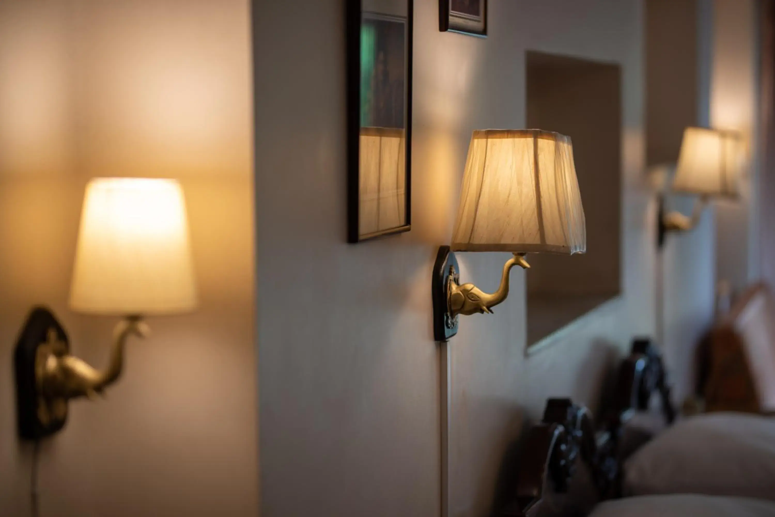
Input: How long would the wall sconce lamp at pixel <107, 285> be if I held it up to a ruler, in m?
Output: Roughly 0.41 m.
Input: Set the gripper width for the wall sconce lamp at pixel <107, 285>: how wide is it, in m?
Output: Approximately 0.16 m.
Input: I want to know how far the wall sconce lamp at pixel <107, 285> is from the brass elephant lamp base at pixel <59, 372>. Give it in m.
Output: I get 0.22 m.
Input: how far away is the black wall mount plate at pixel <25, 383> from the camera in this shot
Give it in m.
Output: I'd estimate 2.02 m.
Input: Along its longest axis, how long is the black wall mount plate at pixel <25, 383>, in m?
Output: Looks like 0.19 m.
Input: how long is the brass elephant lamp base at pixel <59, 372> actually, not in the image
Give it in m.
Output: Probably 0.22 m.
